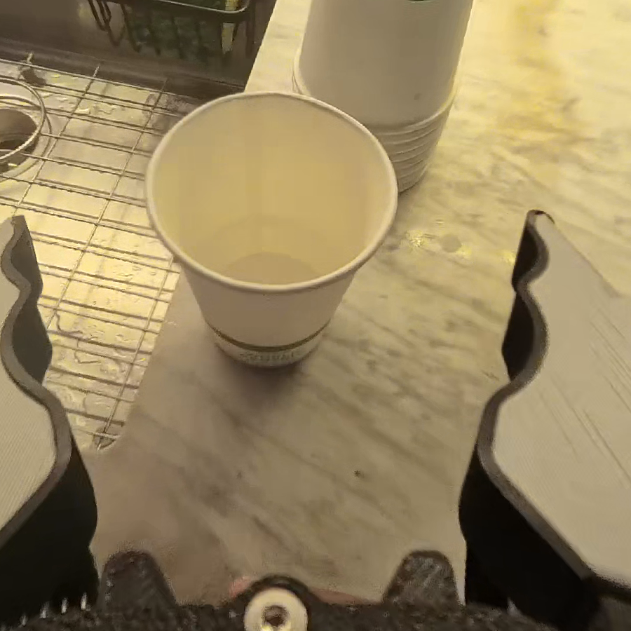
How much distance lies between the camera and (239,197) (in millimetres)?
253

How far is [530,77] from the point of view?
0.39m

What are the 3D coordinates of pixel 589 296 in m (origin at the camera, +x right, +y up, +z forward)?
(0.048, 0.004, 0.103)

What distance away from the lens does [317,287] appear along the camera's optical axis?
182mm

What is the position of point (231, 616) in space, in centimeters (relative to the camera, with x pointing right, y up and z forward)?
(-0.8, -2.9, 5.8)

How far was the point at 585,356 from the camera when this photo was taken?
0.09 meters

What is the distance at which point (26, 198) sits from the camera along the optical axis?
517mm

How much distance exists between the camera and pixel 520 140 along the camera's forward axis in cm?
36.4

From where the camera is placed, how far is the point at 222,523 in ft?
0.83

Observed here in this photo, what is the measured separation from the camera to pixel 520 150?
0.36 metres

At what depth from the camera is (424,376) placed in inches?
11.41

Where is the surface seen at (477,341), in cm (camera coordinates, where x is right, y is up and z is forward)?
(8.2, -1.1, 30.0)
